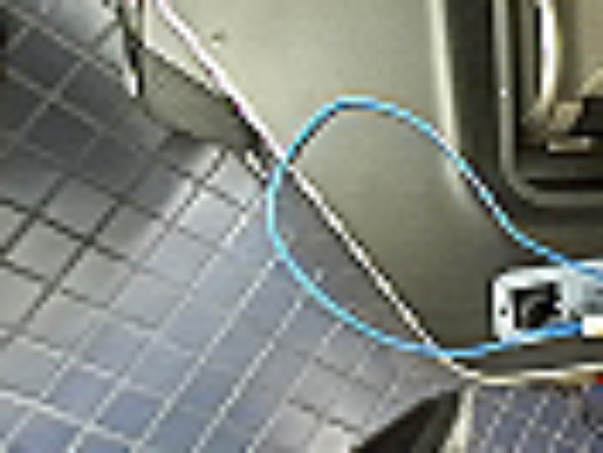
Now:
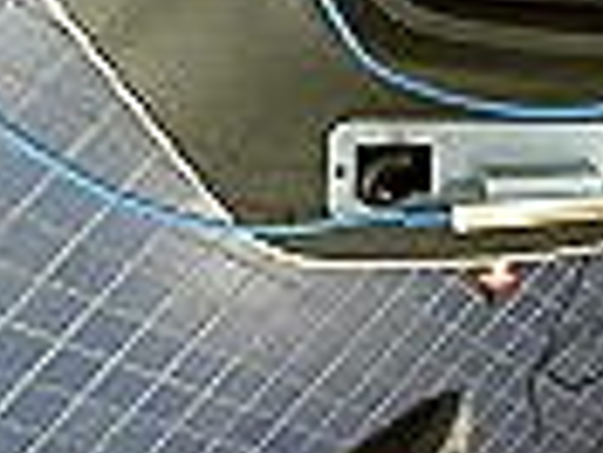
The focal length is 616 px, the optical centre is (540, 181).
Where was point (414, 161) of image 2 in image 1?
[549, 296]
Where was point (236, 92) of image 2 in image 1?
[437, 265]
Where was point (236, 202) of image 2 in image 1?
[442, 339]
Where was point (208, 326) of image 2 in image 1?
out of view
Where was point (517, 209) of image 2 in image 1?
out of view
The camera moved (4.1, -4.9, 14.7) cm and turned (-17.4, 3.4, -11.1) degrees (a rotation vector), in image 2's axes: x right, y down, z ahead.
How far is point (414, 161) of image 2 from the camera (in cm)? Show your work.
In image 1: (549, 296)
Lens distortion: small
Without the rotation = (549, 296) rotated by (17.4, -3.4, 11.1) degrees = (508, 104)
Disparity in x = 508 - 414 = 94 px
Pixels from centre = 508 - 540 = -32 px
Depth = (focal length · move right - pixels from centre · move ahead) / disparity = (616 · 4.1 - (-32) · 14.7) / 94 = (2525.6 - (-470.4)) / 94 = 2996 / 94 = 31.9 cm
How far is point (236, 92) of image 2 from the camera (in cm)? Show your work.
In image 1: (437, 265)
Lens distortion: small
Without the rotation = (437, 265) rotated by (17.4, -3.4, 11.1) degrees = (402, 52)
Disparity in x = 402 - 236 = 166 px
Pixels from centre = 402 - 540 = -138 px
Depth = (focal length · move right - pixels from centre · move ahead) / disparity = (616 · 4.1 - (-138) · 14.7) / 166 = (2525.6 - (-2028.6)) / 166 = 4554.2 / 166 = 27.4 cm
